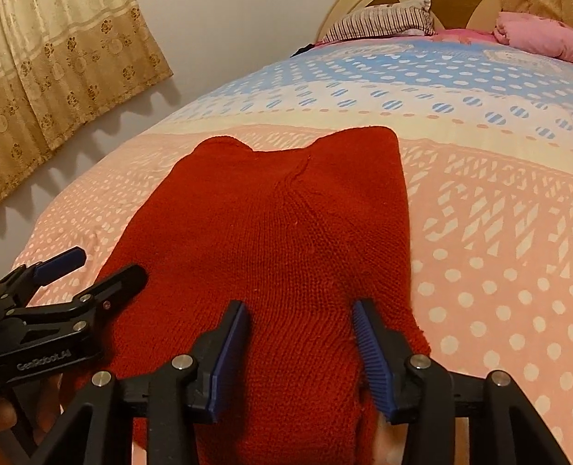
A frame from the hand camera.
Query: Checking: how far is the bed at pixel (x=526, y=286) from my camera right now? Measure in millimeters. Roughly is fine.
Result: Estimated at 118mm.
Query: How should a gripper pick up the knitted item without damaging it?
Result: Pinch a fold of the fabric gently and lift slowly so the knit doesn't snag or stretch.
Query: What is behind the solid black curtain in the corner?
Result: The curtain is tan or gold, not black, and what's behind it can't be seen.
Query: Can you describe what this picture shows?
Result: Black gripper fingers are around a folded red knitted item on a bed with a patterned cover, with pillows, a pale wall and a tan curtain behind.
